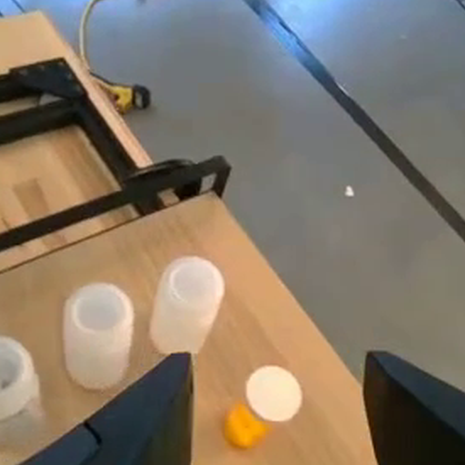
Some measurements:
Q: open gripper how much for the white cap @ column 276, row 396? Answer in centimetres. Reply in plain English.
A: Approximately 2.6cm.
